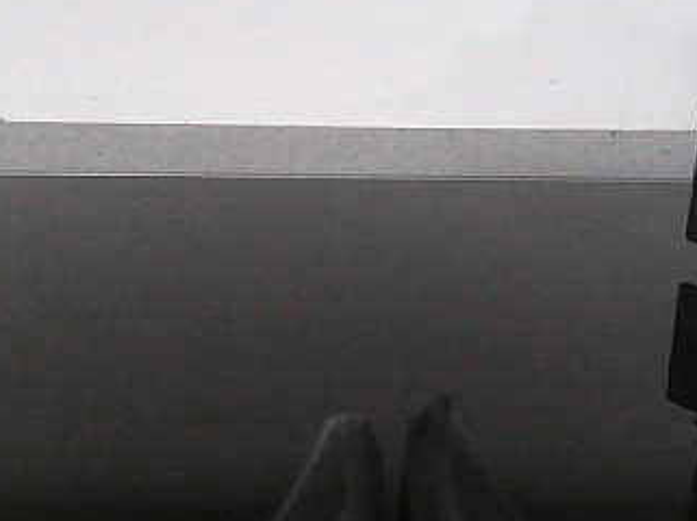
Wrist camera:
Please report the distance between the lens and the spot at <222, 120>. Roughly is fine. Roughly 22 inches.
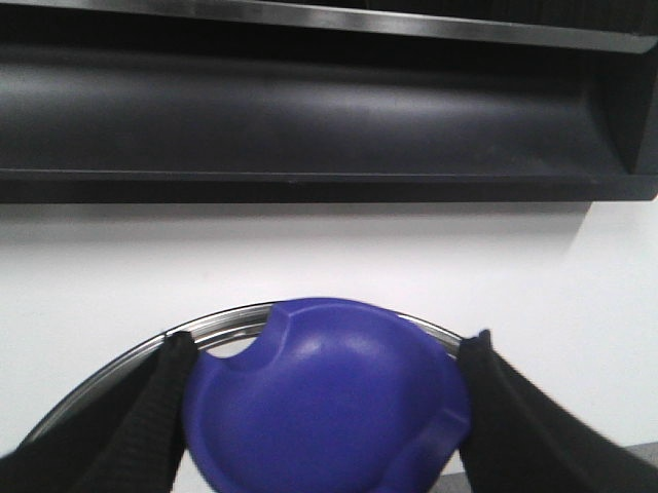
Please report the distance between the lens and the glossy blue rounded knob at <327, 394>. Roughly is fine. Roughly 4 inches.
